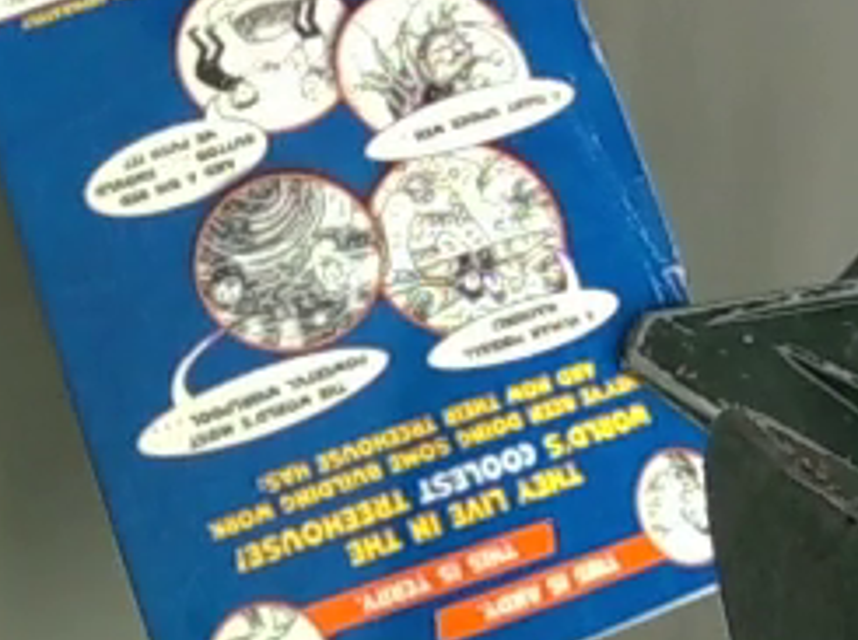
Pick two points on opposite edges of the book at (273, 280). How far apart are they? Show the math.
True size ≈ 12.7 cm
Endpoints: (59, 349), (642, 162)
Apparent size = √((642 − 59)² + (349 − 162)²) = 612 px
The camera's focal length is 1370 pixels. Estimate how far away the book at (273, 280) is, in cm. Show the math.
Distance from the camera = focal length × true size / apparent size = 1370 × 12.7 / 612 = 28.4 cm
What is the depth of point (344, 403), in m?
0.27
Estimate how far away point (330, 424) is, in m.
0.27
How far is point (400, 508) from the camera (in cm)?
26.4
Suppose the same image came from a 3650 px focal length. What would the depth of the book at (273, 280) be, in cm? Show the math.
Distance from the camera = focal length × true size / apparent size = 3650 × 12.7 / 612 = 75.7 cm
